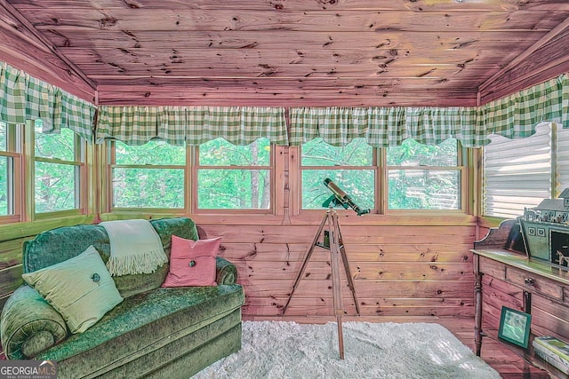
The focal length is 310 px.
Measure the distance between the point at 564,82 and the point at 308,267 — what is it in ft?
7.95

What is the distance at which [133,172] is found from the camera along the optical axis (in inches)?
123

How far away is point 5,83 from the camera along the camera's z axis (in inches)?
77.0

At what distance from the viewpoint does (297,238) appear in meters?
3.03

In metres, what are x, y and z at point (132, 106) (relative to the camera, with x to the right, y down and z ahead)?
(-1.45, -0.79, 2.96)

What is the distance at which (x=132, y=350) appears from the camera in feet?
5.57

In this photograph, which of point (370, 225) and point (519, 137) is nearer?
point (519, 137)

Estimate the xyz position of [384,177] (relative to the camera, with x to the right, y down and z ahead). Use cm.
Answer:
(100, -12, 308)

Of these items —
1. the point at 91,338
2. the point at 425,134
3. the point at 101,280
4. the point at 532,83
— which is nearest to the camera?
the point at 91,338

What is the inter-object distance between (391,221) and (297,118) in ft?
4.46

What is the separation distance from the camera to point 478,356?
7.43ft

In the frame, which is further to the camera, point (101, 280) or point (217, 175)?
point (217, 175)

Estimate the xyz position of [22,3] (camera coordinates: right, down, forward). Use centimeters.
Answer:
(-167, -119, 197)

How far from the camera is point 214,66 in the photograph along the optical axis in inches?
104

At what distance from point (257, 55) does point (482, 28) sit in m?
1.65

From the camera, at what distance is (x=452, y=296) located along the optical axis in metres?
3.04

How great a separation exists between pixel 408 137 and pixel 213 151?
1.91 metres

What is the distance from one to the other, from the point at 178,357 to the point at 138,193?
1764 millimetres

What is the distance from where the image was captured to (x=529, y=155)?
2.47 meters

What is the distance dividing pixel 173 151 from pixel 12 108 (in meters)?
1.30

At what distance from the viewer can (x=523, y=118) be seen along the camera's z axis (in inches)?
96.4

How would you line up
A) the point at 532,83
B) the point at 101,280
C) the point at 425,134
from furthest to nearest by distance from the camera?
1. the point at 425,134
2. the point at 532,83
3. the point at 101,280

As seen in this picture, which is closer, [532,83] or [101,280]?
[101,280]
